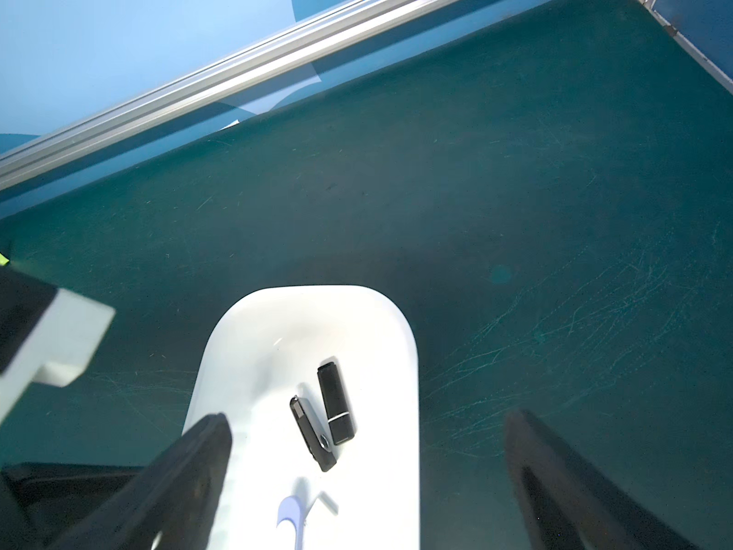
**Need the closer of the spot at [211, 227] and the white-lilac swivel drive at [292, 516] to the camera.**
the white-lilac swivel drive at [292, 516]

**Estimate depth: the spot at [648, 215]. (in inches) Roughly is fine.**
10in

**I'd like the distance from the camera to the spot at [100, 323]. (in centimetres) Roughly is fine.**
12cm

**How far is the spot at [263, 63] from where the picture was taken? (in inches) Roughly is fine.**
15in

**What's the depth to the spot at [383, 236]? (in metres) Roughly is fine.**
0.32m

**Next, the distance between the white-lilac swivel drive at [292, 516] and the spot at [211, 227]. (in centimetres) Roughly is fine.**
31cm

